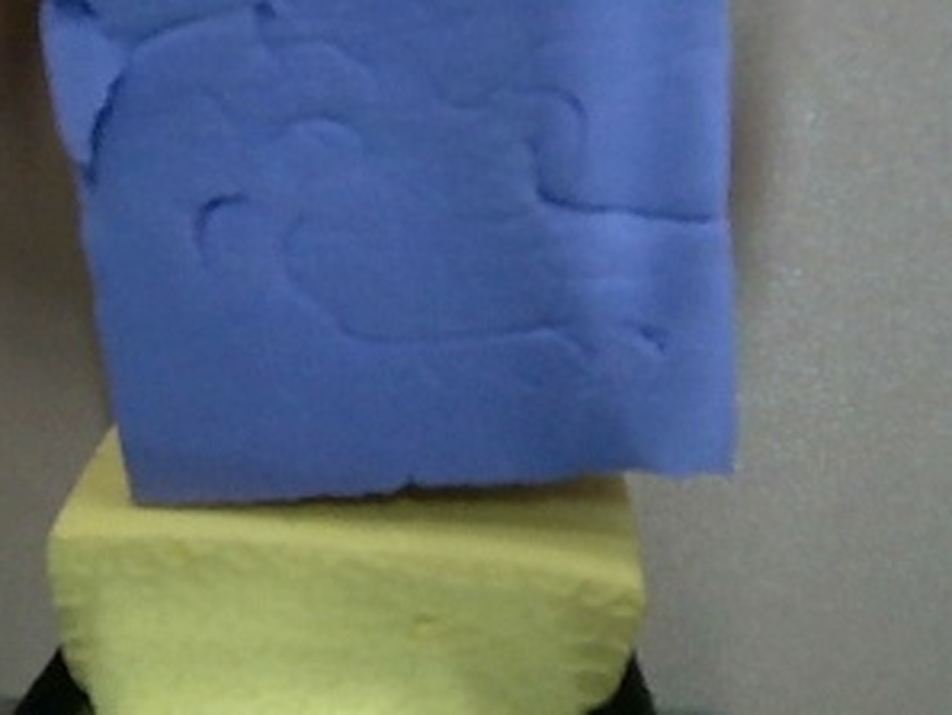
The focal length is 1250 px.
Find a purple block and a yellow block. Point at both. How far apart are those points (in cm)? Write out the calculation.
Purple block: at (395, 81), depth ~ 10.7 cm
Yellow block: at (344, 690), depth ~ 12.2 cm
Offset in the image plane ~ 5.9 cm
Depth offset = 12.2 - 10.7 = 1.5 cm
Total distance = sqrt(offset in the image plane**2 + depth offset**2) = sqrt(5.9**2 + 1.5**2) = 6.1 cm
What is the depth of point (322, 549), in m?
0.118
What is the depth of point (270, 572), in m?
0.118
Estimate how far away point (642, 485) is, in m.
0.180
